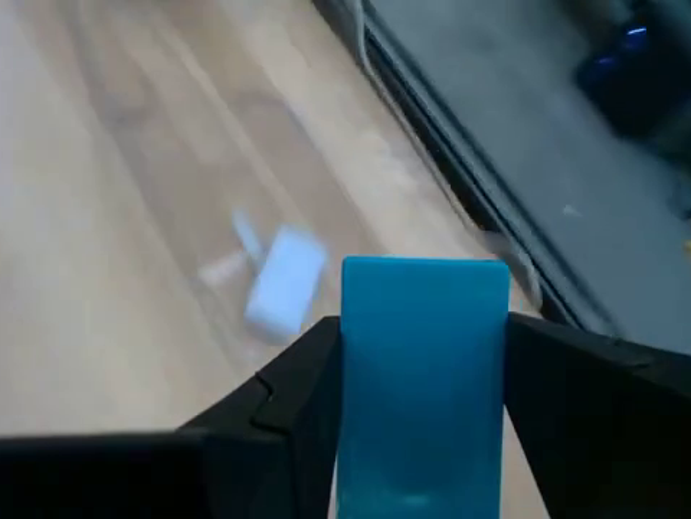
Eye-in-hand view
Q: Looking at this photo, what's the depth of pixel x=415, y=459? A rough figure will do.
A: Approximately 94 millimetres
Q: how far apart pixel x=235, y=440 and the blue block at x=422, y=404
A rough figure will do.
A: Approximately 57 millimetres
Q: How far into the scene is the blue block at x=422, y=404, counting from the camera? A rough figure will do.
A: Approximately 94 millimetres
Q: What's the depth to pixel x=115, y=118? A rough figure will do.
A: Approximately 315 millimetres
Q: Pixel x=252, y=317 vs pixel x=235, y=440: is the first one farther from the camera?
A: Yes
